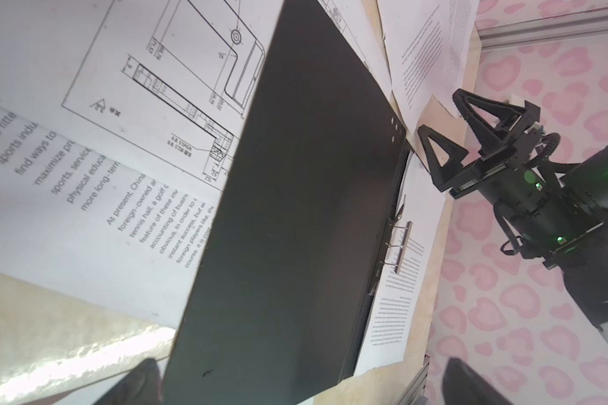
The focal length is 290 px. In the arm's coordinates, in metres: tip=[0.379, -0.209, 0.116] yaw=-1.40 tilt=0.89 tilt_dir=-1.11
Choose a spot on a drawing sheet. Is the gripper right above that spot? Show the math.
Drawing sheet: pixel (113, 41)
Where the gripper would land: (148, 275)
Offset right in the picture ≈ -0.003 m
Offset up in the picture ≈ 0.108 m
Picture right, in the arm's axes = (cos(yaw), sin(yaw)) = (cos(-1.40), sin(-1.40)) = (0.170, -0.985)
Picture up, in the arm's axes = (-sin(yaw), cos(yaw)) = (0.985, 0.170)
Move = offset right · picture right + offset up · picture up = -0.003 · (0.170, -0.985) + 0.108 · (0.985, 0.170) = (0.106, 0.021) m
Target = tip + move = (0.379, -0.209) + (0.106, 0.021) = (0.485, -0.188) m
Distance to move = √(0.106² + 0.021²) = 0.108 m
Lined up (within 0.02 m)? 0.108 ≥ 0.02, so no
